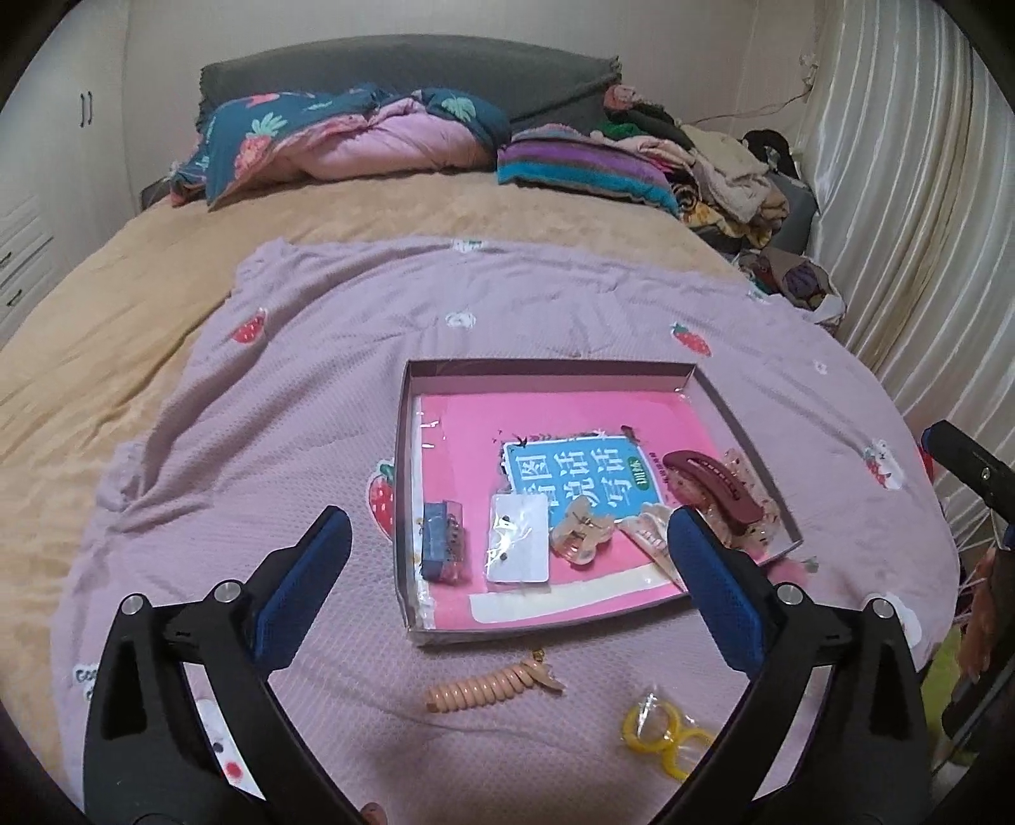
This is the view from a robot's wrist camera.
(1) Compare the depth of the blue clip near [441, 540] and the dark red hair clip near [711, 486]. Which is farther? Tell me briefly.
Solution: I think the dark red hair clip.
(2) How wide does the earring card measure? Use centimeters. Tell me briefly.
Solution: That'd be about 4.0 cm.
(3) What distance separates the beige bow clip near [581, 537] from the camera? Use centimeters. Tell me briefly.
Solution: It's about 24.7 cm away.
